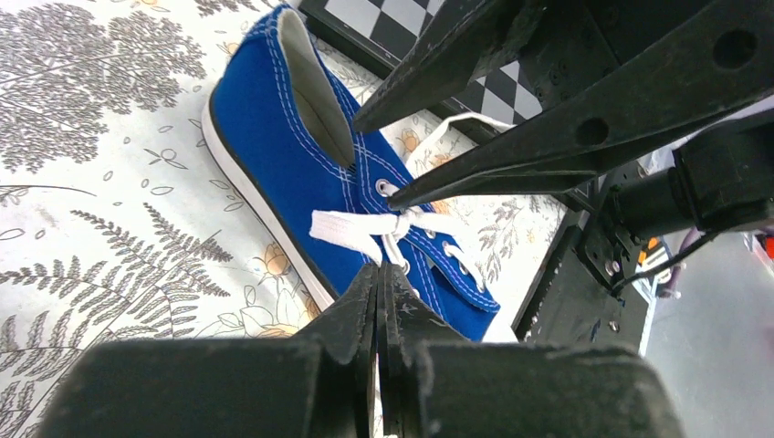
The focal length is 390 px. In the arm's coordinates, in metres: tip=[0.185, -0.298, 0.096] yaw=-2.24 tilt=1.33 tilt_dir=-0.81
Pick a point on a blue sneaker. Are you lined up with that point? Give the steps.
Blue sneaker: at (308, 169)
Spot straight below the gripper: (305, 310)
Error right in the picture ≈ -0.023 m
Error up in the picture ≈ 0.055 m
Picture right, in the arm's axes = (cos(yaw), sin(yaw)) = (cos(-2.24), sin(-2.24)) = (-0.620, -0.784)
Picture up, in the arm's axes = (-sin(yaw), cos(yaw)) = (0.784, -0.620)
Move = error right · picture right + error up · picture up = -0.023 · (-0.620, -0.784) + 0.055 · (0.784, -0.620) = (0.057, -0.016) m
Goal = tip + move = (0.185, -0.298) + (0.057, -0.016) = (0.242, -0.314) m
Distance to move = √(0.057² + (-0.016)²) = 0.059 m
Lined up (within 0.02 m)? 0.059 ≥ 0.02, so no
